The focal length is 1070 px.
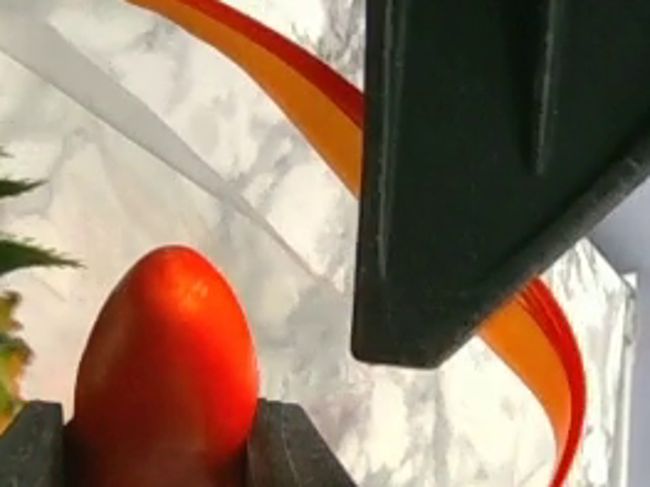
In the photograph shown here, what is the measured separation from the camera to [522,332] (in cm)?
16.4

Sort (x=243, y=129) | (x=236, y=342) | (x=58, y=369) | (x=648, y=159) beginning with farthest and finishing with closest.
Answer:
(x=243, y=129) → (x=58, y=369) → (x=648, y=159) → (x=236, y=342)

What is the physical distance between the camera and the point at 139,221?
19.19 inches

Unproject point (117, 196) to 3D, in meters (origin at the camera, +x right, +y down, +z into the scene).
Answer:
(-0.095, -0.021, 0.480)

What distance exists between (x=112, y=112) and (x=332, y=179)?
15.9cm

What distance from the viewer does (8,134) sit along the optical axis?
1.442 feet

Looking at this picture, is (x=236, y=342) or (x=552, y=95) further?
(x=552, y=95)

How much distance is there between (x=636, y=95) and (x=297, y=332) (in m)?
0.416

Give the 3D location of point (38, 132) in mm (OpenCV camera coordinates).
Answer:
(-124, -48, 453)

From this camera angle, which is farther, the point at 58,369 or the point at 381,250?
the point at 58,369

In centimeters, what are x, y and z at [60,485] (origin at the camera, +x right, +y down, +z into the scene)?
(-3.0, 2.8, 11.9)

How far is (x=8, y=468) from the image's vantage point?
0.110 meters

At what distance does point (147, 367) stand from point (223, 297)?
0.011 meters

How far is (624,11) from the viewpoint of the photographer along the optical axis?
147 millimetres

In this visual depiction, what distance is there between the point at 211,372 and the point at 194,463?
14mm

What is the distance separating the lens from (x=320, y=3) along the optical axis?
0.643 meters

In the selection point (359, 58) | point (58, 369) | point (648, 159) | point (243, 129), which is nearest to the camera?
point (648, 159)

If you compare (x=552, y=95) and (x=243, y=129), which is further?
(x=243, y=129)

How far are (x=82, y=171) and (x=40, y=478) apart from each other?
37.3 centimetres

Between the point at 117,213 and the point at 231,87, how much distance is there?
11.7 centimetres

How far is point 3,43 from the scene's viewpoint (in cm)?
45.0

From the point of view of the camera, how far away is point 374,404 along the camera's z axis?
59.1 centimetres

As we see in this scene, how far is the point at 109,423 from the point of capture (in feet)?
0.398
